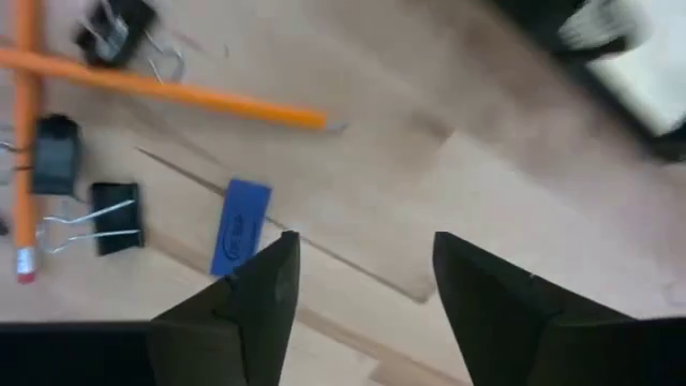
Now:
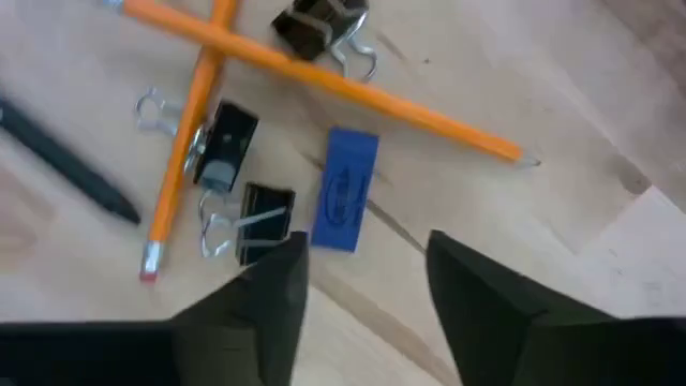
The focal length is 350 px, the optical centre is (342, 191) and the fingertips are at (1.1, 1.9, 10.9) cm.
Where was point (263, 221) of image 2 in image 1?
[109, 214]
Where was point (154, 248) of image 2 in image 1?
[25, 253]
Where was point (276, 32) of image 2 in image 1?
[82, 48]
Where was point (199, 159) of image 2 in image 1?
[33, 172]
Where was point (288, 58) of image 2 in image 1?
[100, 68]
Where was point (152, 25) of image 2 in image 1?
out of view
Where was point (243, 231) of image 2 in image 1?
[92, 225]
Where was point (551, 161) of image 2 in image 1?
[358, 122]
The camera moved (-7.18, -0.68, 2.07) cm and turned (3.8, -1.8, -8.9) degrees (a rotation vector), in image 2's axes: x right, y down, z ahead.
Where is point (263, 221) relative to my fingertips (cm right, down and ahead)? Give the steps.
Match in image 1: (109, 214)
Lens distortion: small
Corrected for the turn = (109, 214) rotated by (-3.8, 1.8, 8.9) degrees = (121, 202)
Disparity in x = 121 - 263 = -142 px
Pixels from centre = 121 - 342 = -221 px
Depth = (focal length * move right - pixels from centre * move ahead) / disparity = (350 * (-7.18) - (-221) * 2.07) / (-142) = (-2513 - (-457.47)) / (-142) = -2055.53 / (-142) = 14.5 cm
Right of the camera = (x - centre x) * depth / focal length = (263 - 342) * 14.5 / 350 = -3.3 cm
Down from the camera = (y - centre y) * depth / focal length = (221 - 191) * 14.5 / 350 = 1.2 cm
From the fingertips = (right, down, depth) - fingertips = (-3.3, 1.2, 14.5) - (1.1, 1.9, 10.9) = (-4.4, -0.7, 3.6) cm
Between the fingers? no
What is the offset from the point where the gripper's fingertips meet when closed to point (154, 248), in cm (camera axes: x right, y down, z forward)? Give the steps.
Match in image 1: (25, 253)
Lens distortion: small
Corrected for the turn = (25, 253) rotated by (-3.8, 1.8, 8.9) degrees = (34, 227)
Disparity in x = 34 - 154 = -120 px
Pixels from centre = 34 - 342 = -308 px
Depth = (focal length * move right - pixels from centre * move ahead) / disparity = (350 * (-7.18) - (-308) * 2.07) / (-120) = (-2513 - (-637.56)) / (-120) = -1875.44 / (-120) = 15.6 cm
Right of the camera = (x - centre x) * depth / focal length = (154 - 342) * 15.6 / 350 = -8.4 cm
Down from the camera = (y - centre y) * depth / focal length = (248 - 191) * 15.6 / 350 = 2.5 cm
From the fingertips = (right, down, depth) - fingertips = (-8.4, 2.5, 15.6) - (1.1, 1.9, 10.9) = (-9.5, 0.6, 4.7) cm
Between the fingers? no
